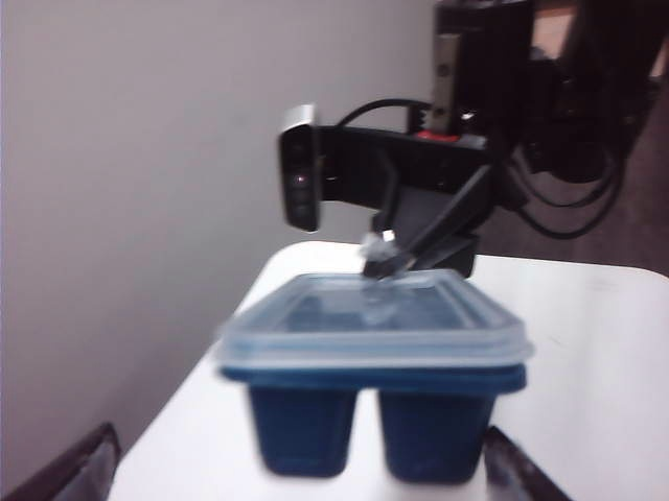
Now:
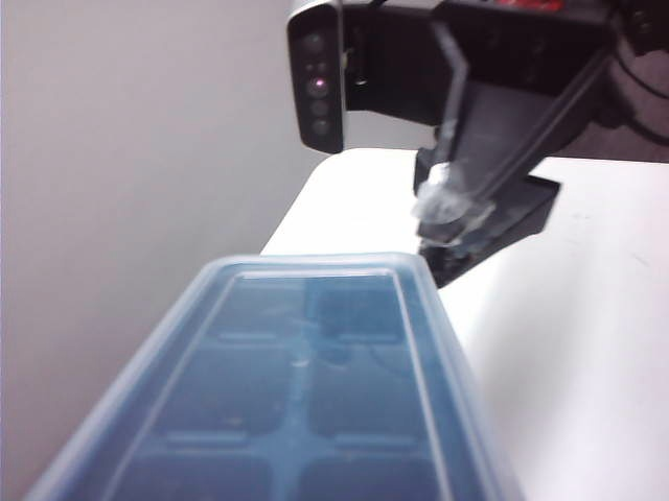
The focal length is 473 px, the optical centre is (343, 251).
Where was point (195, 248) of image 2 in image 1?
[141, 334]
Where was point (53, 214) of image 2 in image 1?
[4, 296]
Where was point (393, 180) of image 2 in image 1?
[346, 269]
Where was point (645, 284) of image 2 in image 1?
[562, 359]
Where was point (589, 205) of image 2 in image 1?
[512, 293]
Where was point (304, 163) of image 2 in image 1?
[253, 252]
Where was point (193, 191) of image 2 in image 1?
[145, 276]
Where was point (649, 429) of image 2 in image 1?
[576, 482]
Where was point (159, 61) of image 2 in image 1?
[125, 155]
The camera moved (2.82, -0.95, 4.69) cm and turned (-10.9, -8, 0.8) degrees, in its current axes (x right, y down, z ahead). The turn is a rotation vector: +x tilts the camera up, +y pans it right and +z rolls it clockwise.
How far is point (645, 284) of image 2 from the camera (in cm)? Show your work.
Same point in image 1: (562, 359)
Lens distortion: small
Without the rotation = (562, 359) rotated by (10.9, 8, -0.8) degrees = (642, 268)
Disparity in y = 268 − 284 = -16 px
Pixels from centre = 268 − 251 = 17 px
Depth = (focal length × move down − pixels from centre × move ahead) ÷ disparity = (473 × (-0.95) − 17 × 4.69) ÷ (-16) = (-449.35 − 79.73) ÷ (-16) = -529.08 ÷ (-16) = 33.1 cm
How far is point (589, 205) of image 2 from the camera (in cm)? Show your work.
Same point in image 1: (512, 293)
Lens distortion: small
Without the rotation = (512, 293) rotated by (10.9, 8, -0.8) degrees = (591, 199)
Disparity in y = 199 − 205 = -6 px, too small to triangulate
Depth by eye ≈ 41.2 cm
